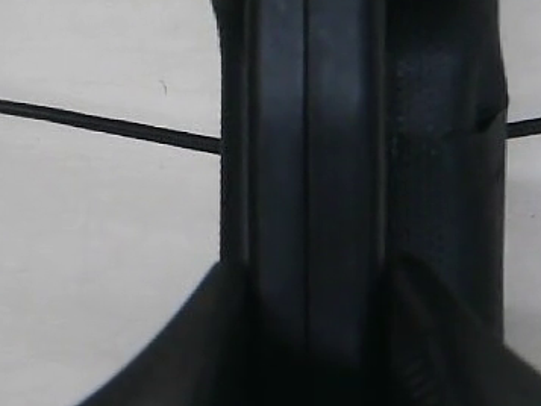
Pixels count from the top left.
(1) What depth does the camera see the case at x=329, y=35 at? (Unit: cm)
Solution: Approx. 11.0 centimetres.
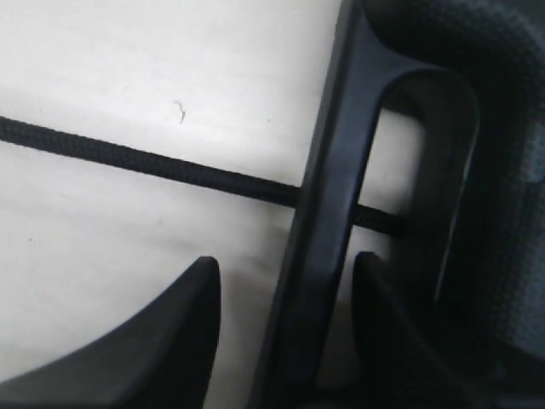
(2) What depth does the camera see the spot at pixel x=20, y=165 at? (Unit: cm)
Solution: Approx. 13.8 centimetres.
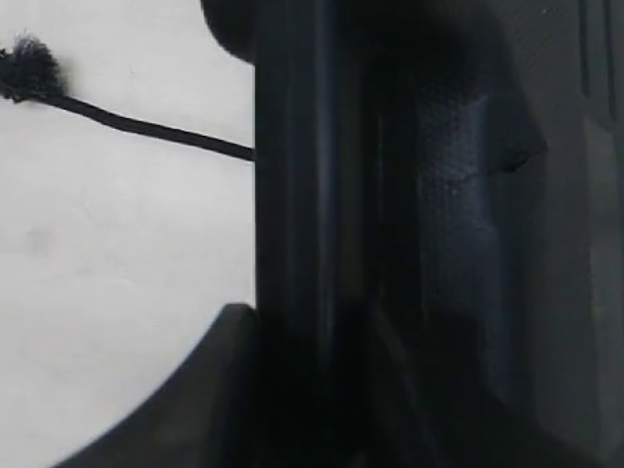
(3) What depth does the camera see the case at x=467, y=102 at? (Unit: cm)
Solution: Approx. 13.4 centimetres.
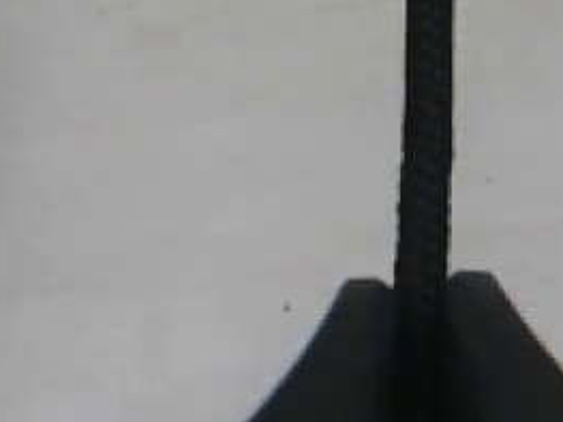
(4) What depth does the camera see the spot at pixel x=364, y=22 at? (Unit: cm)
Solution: Approx. 18.6 centimetres.
